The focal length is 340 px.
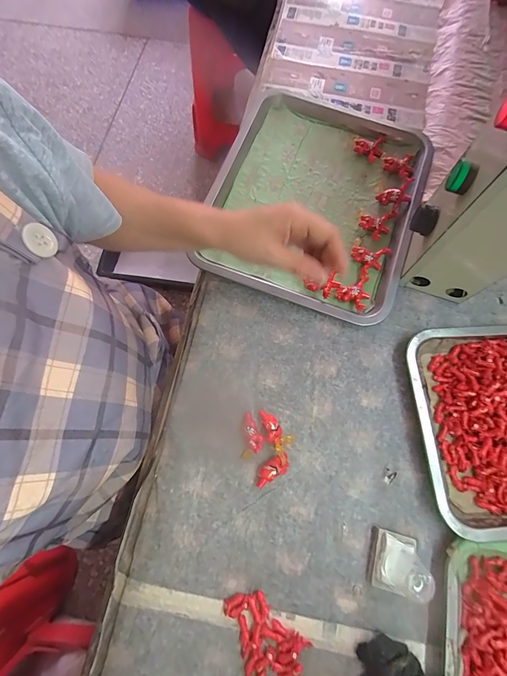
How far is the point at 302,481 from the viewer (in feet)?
1.189

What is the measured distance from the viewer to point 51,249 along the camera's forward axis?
23.4cm

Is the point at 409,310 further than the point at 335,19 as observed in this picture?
No

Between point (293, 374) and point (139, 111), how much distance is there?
1.574 meters

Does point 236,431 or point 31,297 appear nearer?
point 31,297

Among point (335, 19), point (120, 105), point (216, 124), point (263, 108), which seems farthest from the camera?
point (120, 105)

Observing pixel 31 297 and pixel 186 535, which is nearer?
pixel 31 297

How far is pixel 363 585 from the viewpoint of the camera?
337 mm

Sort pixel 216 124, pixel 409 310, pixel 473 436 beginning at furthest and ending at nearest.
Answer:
pixel 216 124 > pixel 409 310 > pixel 473 436

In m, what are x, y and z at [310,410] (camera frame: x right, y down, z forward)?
(0.065, 0.080, 0.382)

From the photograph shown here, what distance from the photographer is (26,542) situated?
251 millimetres

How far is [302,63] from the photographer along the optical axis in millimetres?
520

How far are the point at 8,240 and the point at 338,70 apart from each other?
0.562 metres

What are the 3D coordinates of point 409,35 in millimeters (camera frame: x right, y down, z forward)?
(263, -507, 542)

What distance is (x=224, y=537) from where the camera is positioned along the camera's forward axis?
0.348 m

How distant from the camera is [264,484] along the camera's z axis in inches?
13.92

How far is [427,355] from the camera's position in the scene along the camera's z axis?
396 millimetres

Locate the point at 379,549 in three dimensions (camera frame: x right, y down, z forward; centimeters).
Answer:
(12.4, 20.6, 33.8)

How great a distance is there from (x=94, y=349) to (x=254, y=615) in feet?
0.940

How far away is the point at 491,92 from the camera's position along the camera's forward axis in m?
0.493

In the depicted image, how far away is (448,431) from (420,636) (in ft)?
0.627

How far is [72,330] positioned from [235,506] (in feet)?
0.776

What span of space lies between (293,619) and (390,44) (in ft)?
2.596
